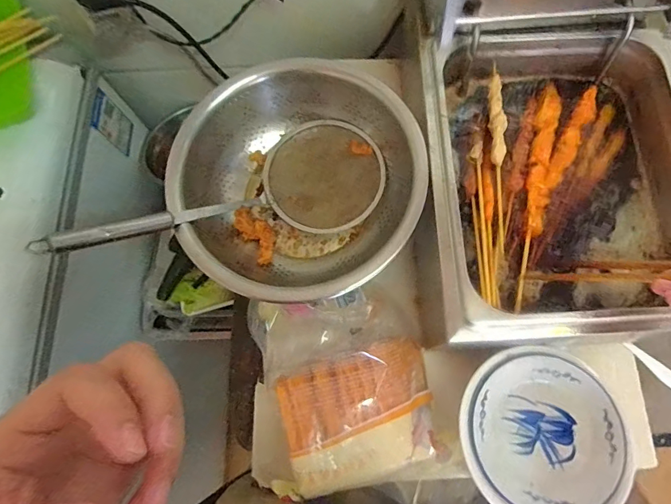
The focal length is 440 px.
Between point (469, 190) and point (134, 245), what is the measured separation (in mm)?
576

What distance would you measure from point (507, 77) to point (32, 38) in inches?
25.03

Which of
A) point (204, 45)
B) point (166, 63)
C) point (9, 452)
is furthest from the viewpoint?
point (166, 63)

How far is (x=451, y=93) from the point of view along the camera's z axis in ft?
1.715

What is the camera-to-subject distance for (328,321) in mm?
517

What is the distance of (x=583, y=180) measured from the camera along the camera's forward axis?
1.626ft

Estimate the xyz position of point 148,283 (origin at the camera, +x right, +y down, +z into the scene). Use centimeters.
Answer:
(-32.7, 5.4, 79.8)

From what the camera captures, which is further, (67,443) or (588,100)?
(588,100)

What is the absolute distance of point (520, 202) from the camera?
486 mm

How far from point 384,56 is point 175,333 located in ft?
1.904

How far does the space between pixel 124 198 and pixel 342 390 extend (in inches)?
21.17

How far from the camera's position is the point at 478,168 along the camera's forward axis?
49.6cm

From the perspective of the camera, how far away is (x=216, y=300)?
29.35 inches

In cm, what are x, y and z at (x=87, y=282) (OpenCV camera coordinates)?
(-39.8, 4.9, 74.1)

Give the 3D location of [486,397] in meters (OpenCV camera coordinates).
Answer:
(0.154, 0.148, 0.443)

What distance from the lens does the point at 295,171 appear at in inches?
20.79

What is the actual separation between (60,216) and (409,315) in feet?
1.588

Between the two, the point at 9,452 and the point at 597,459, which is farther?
the point at 597,459

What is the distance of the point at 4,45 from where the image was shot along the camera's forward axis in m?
0.623

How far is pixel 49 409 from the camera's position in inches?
7.29

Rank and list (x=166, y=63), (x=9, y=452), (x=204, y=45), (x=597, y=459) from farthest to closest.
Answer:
1. (x=166, y=63)
2. (x=204, y=45)
3. (x=597, y=459)
4. (x=9, y=452)

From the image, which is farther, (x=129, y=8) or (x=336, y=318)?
(x=129, y=8)

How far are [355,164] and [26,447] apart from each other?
0.409 meters
